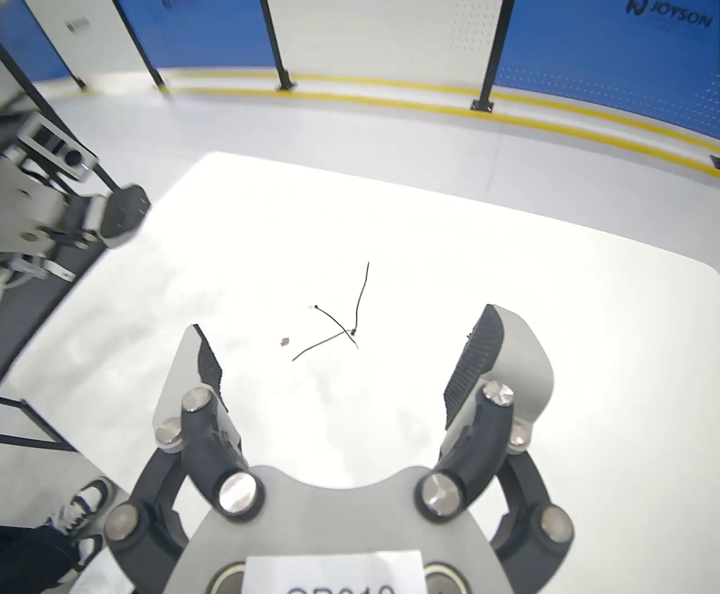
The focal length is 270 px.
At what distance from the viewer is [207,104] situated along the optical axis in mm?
1857

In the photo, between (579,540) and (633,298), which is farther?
(633,298)

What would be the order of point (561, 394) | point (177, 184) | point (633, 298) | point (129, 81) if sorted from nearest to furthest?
point (561, 394)
point (633, 298)
point (177, 184)
point (129, 81)

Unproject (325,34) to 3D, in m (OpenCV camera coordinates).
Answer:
(-0.141, -1.502, 1.503)

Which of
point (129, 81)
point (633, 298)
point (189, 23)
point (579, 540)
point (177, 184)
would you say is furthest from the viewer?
point (129, 81)

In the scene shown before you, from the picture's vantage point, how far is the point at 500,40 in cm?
139.4

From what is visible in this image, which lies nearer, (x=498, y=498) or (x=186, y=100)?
(x=498, y=498)

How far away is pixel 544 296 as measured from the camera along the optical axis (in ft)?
1.22

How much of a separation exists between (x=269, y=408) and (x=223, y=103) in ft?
7.39

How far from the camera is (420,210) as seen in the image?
46.9cm

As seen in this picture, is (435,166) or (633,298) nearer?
(633,298)

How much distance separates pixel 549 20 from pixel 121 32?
248.5 cm

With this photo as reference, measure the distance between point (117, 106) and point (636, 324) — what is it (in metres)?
3.10

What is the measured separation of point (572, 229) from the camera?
42.5cm

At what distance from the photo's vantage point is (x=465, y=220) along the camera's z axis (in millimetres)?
449

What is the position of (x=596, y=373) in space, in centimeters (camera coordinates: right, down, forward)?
(29.7, 9.4, 31.8)

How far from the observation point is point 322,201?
49.7 cm

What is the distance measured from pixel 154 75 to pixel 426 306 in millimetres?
2505

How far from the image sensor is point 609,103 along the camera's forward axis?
1.48 meters

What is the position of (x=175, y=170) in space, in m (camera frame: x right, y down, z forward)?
(-0.937, -0.670, 1.447)

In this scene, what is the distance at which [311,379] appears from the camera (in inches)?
13.46

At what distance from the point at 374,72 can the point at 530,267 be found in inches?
72.15

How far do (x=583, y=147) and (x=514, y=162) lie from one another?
49.8 centimetres
